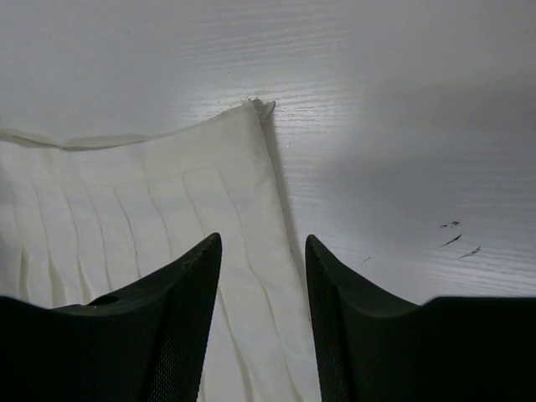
Need the left-right offset of the garment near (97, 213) wrt the fingertips. Report lengths in centimeters. Tell me briefly.

Looks like 16.4 cm left.

Checking: how far is the garment from my camera right now? Report lengths in centimeters. Tell me briefly.

Roughly 31.1 cm.

